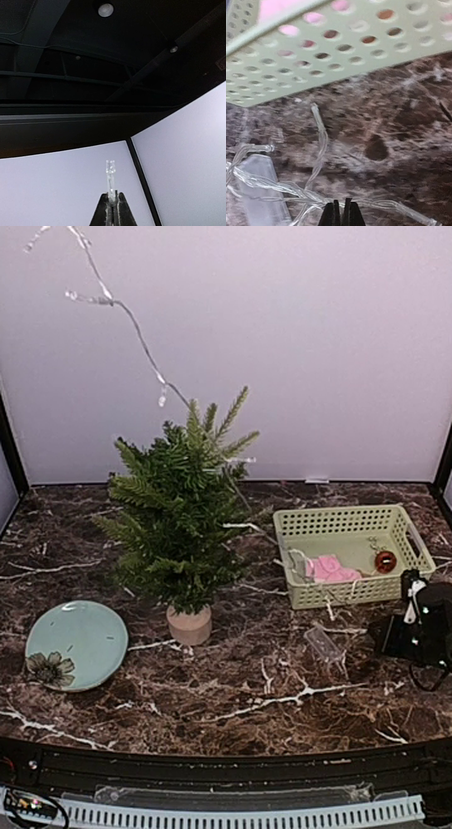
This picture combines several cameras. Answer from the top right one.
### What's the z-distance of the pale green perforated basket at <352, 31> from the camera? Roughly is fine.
10 centimeters

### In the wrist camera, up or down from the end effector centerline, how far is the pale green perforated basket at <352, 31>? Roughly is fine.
up: 7 centimeters

